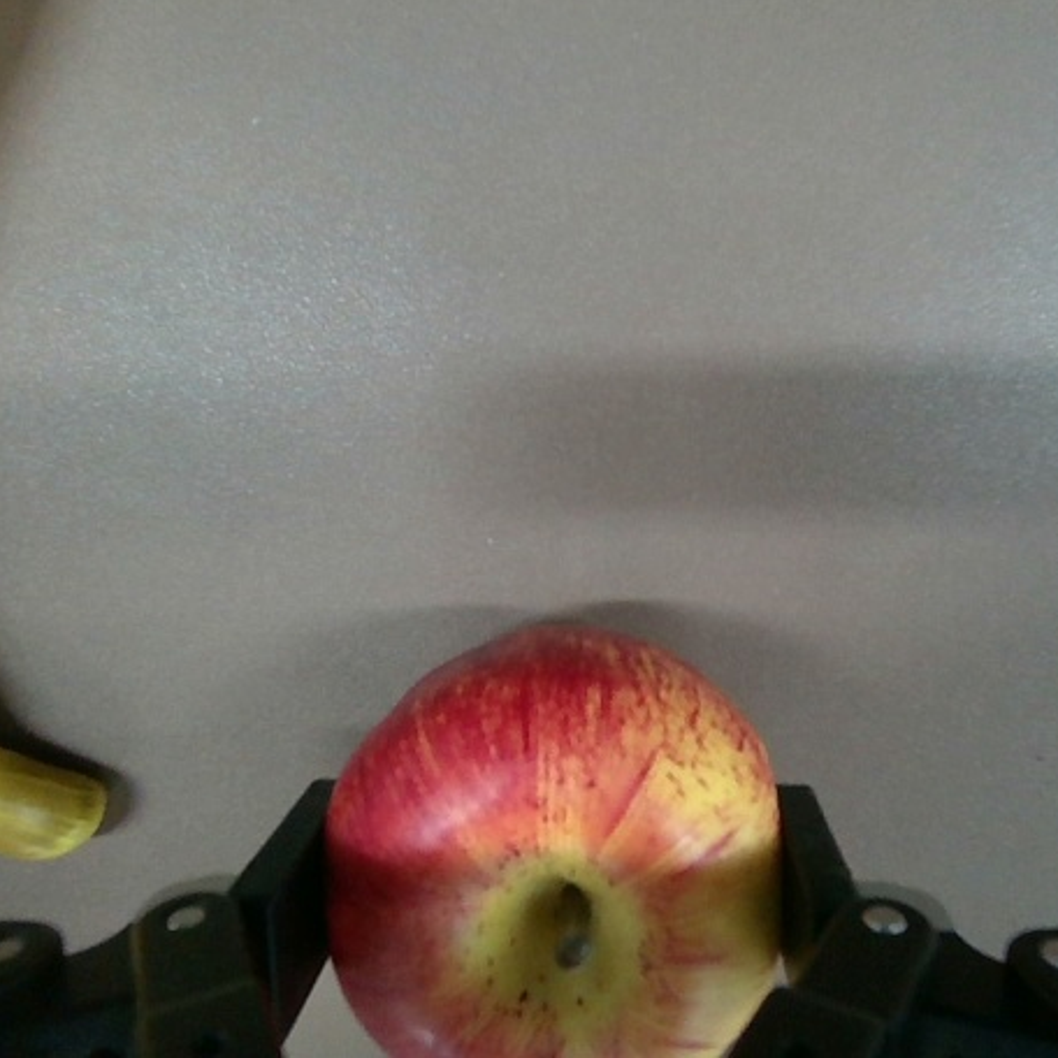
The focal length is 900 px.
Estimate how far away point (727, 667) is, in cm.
18.5
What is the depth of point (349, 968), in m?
0.13
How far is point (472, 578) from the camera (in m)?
0.18
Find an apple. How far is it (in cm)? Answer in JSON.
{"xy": [555, 820], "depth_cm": 12.4}
